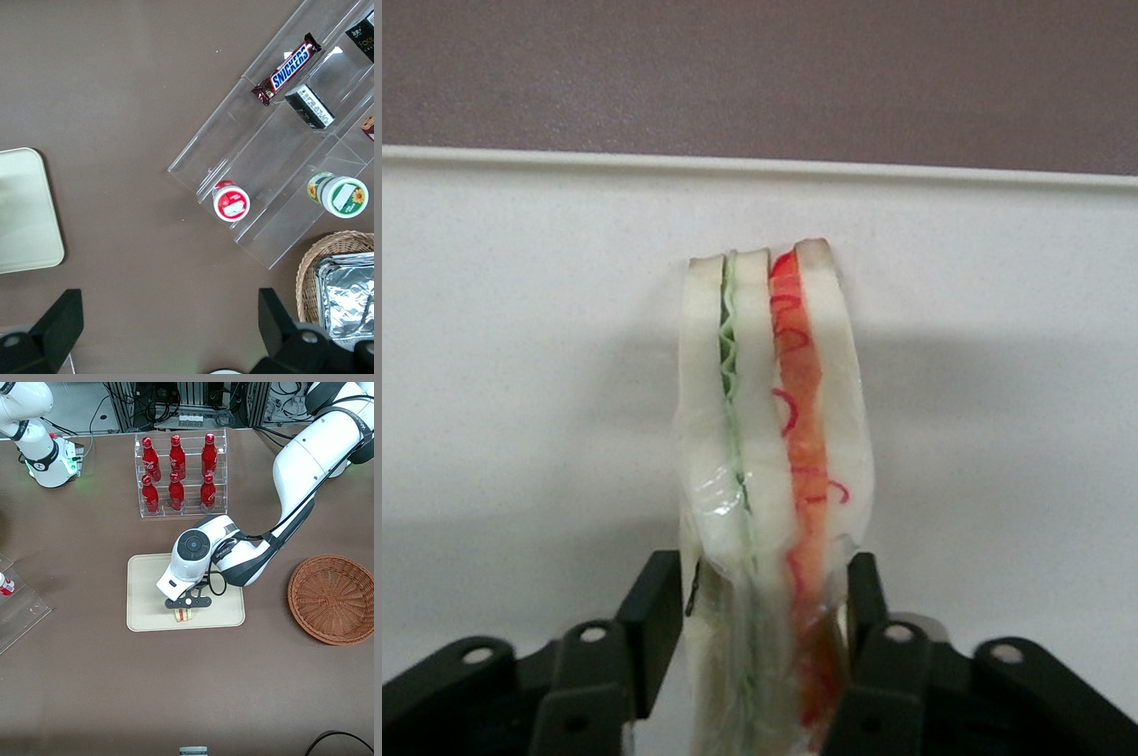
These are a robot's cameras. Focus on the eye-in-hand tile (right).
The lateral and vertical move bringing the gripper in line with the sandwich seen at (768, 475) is 2mm right and 32mm up.
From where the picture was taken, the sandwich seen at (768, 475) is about 151mm away.
